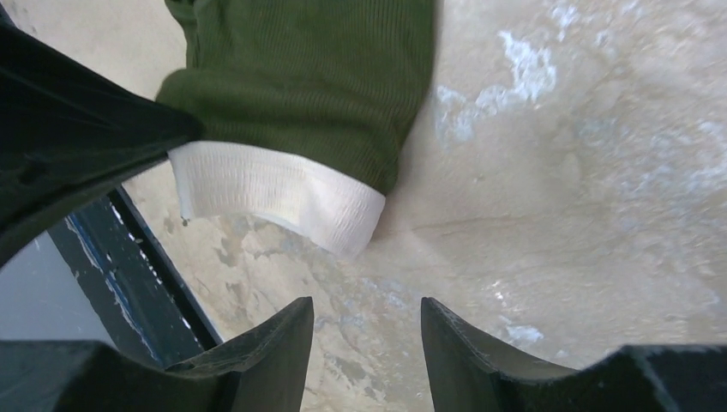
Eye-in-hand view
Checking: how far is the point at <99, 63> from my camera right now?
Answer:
Roughly 11.7 inches.
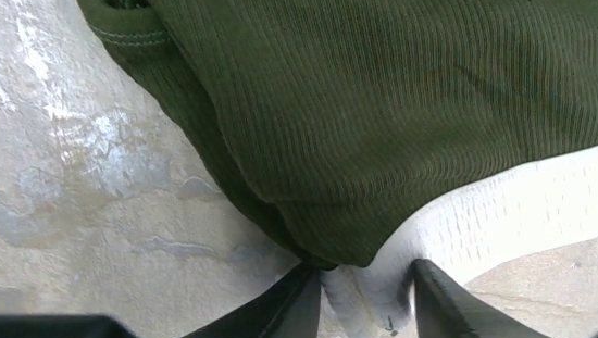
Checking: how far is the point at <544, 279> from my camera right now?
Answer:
Roughly 7.0 inches.
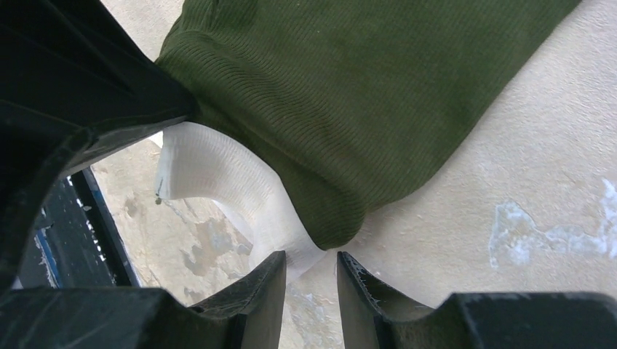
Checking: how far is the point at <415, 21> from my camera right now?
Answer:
Roughly 5.5 inches.
